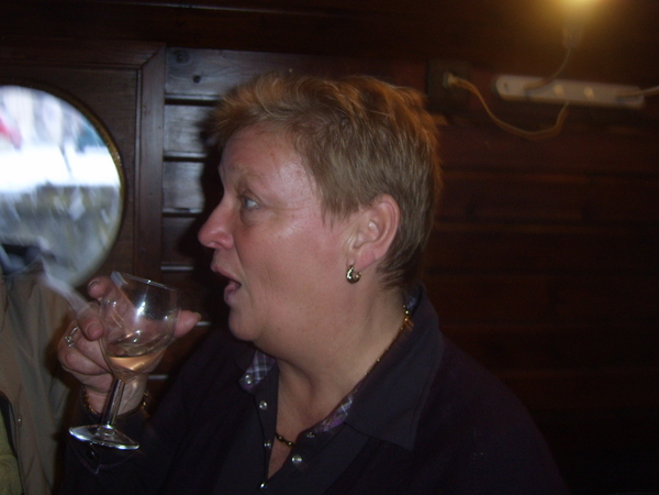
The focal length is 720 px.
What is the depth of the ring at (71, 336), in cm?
66.0
